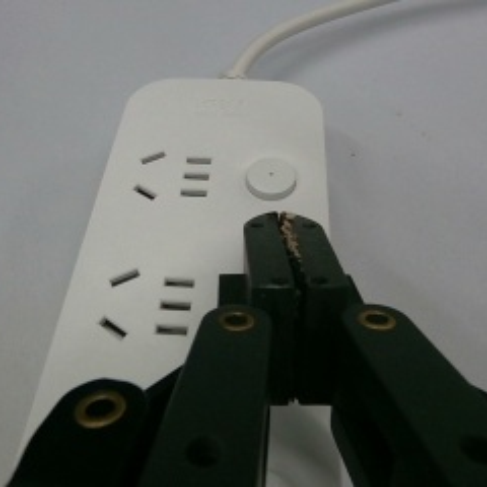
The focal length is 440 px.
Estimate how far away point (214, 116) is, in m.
0.142
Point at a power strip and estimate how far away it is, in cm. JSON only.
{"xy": [216, 161], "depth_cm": 13.2}
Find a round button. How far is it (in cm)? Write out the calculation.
Location: (272, 177)
Edges: (248, 179), (295, 179)
Size in pixels = 295 − 248 = 47 px
Physical size ≈ 1.3 cm
Depth = focal length × physical size ÷ size in pixels = 440 × 1.3 ÷ 47 = 12.2 cm
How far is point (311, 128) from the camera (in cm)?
13.8
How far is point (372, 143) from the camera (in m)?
0.177
